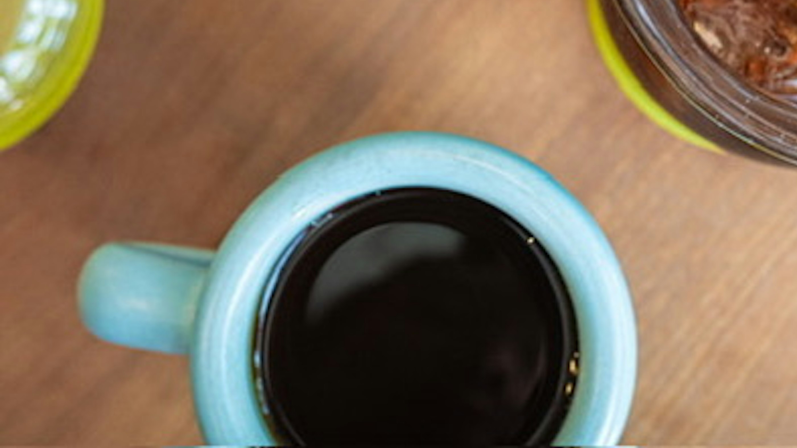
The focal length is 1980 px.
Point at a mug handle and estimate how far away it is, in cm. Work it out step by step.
Location: (143, 294)
Edges: (78, 299), (203, 290)
Span in the image = √((203 − 78)² + (299 − 290)²) = 125 px
True span ≈ 2.3 cm
Distance from the camera = focal length × true span / span in the image = 1980 × 2.3 / 125 = 36.4 cm
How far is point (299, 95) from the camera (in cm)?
41.2
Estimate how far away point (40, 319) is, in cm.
41.1
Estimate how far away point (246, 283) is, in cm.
34.9
